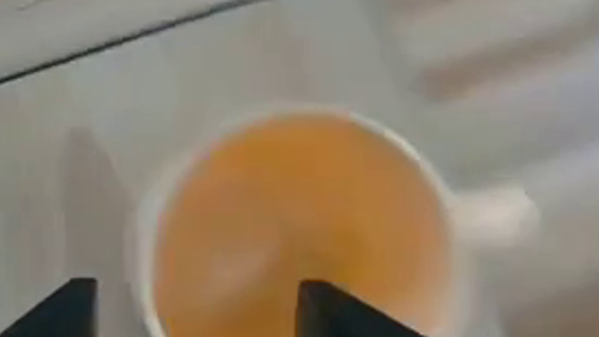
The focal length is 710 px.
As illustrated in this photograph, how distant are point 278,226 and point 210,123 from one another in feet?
0.27

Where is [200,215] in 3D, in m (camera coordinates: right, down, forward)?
(-0.028, 0.013, 0.197)

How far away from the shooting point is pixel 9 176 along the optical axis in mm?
254

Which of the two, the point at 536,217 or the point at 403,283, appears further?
the point at 536,217

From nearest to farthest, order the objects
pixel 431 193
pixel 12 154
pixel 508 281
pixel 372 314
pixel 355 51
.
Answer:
pixel 372 314
pixel 431 193
pixel 12 154
pixel 355 51
pixel 508 281

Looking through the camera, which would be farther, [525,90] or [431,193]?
[525,90]

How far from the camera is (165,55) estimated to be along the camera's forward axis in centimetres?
27.8

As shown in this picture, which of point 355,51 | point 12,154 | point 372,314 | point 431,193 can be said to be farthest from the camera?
point 355,51

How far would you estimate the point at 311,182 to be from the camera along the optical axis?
21.1cm

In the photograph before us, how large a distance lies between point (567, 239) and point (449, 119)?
3.25 inches

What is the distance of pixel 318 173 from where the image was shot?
210 mm

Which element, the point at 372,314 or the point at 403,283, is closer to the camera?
the point at 372,314

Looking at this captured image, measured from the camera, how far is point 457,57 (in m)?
0.36

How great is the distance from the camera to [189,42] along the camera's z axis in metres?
0.28

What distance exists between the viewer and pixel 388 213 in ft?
0.69

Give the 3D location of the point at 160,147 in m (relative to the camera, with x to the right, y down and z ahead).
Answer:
(-0.055, -0.008, 0.274)

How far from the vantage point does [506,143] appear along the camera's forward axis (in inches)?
14.54

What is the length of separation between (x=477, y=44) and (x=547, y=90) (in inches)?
1.64

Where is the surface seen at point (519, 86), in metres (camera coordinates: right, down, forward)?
(0.103, -0.039, 0.374)

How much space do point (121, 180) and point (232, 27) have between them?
3.02 inches

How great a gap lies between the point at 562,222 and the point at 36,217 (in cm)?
25.3

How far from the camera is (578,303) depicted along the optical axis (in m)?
0.38

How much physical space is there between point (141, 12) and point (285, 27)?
0.236ft
